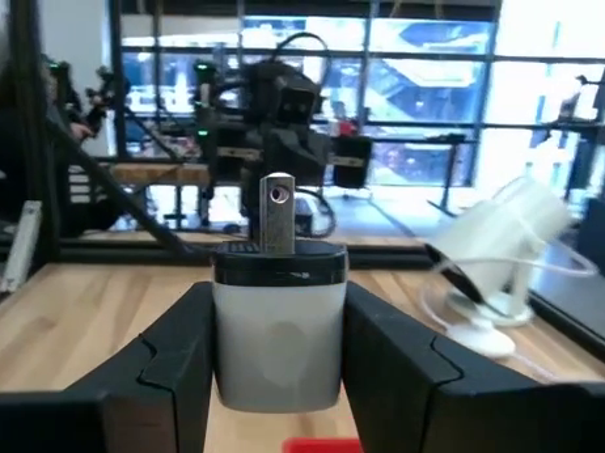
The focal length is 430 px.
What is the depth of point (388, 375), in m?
0.075
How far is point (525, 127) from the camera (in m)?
3.959
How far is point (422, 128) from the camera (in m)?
4.135
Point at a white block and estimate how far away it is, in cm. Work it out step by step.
Pixel: (280, 333)
Edges: (274, 413), (285, 174)
Size in the image = √((285 − 274)² + (413 − 174)²) = 239 px
Actual size ≈ 5.3 cm
Depth = focal length × actual size ÷ size in the image = 430 × 5.3 ÷ 239 = 9.5 cm
